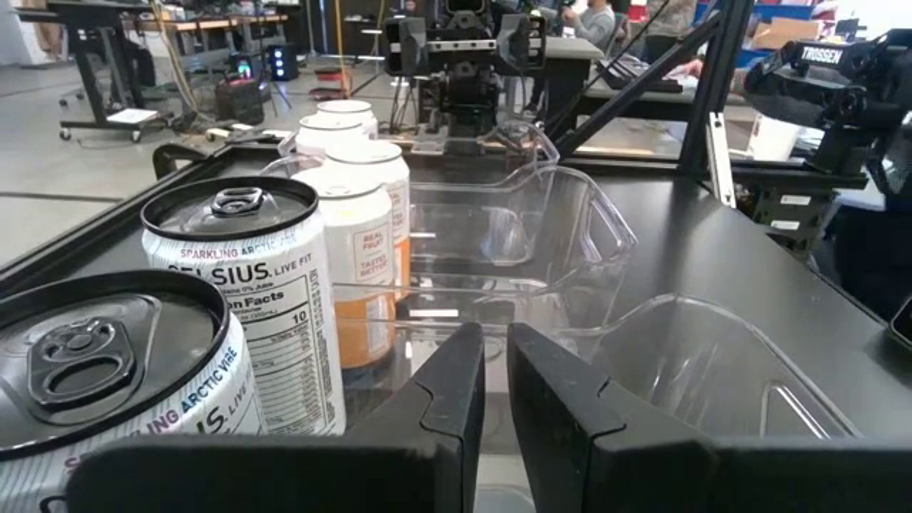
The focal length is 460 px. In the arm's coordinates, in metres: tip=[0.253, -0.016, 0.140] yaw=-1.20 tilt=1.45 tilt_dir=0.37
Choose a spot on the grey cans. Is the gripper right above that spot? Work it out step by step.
Grey cans: pixel (235, 287)
Going straight down, the gripper lands: below the picture
Gap right in the picture ~ -0.079 m
Gap up in the picture ~ 0.032 m
Picture right, in the arm's axes = (cos(yaw), sin(yaw)) = (cos(-1.20), sin(-1.20)) = (0.362, -0.932)
Picture up, in the arm's axes = (-sin(yaw), cos(yaw)) = (0.932, 0.362)
Move = gap right * picture right + gap up * picture up = -0.079 * (0.362, -0.932) + 0.032 * (0.932, 0.362) = (0.001, 0.085) m
New position = tip + move = (0.253, -0.016) + (0.001, 0.085) = (0.254, 0.069) m
Distance to move = sqrt(0.001**2 + 0.085**2) = 0.085 m
Lined up (within 0.02 m)? 0.085 >= 0.02, so no
